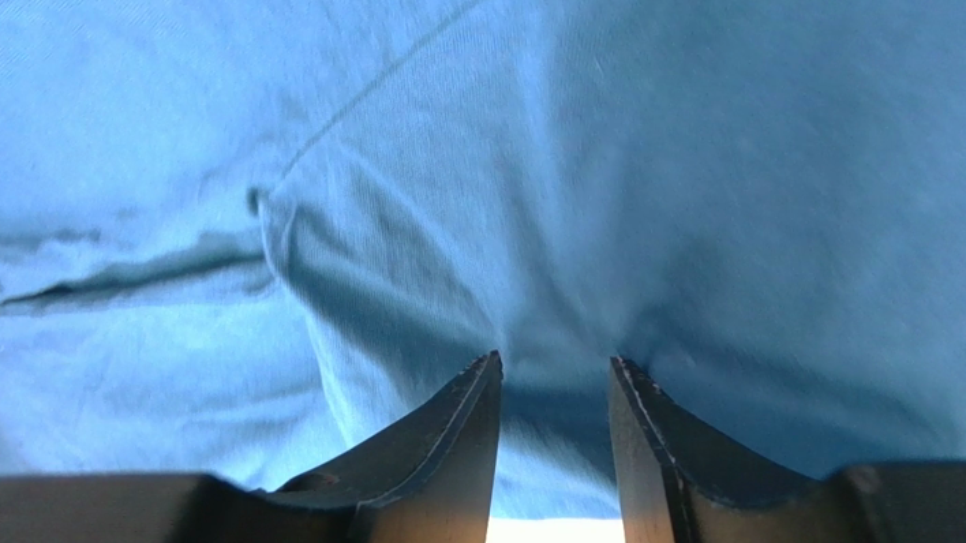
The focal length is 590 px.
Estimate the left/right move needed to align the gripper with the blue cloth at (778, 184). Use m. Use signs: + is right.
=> 0.044
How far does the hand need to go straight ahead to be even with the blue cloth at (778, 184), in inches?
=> 0.4
